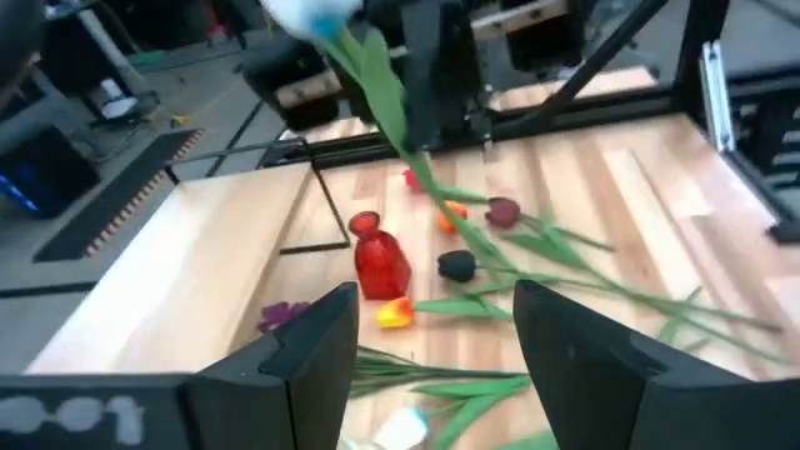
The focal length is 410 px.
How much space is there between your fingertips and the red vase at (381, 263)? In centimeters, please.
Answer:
about 35.6 centimeters
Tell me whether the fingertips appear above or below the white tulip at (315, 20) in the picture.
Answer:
below
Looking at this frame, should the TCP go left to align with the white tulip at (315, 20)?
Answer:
yes
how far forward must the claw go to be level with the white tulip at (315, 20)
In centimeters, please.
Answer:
about 5.9 centimeters
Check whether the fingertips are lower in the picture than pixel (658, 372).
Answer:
no
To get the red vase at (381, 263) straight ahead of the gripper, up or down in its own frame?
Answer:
down
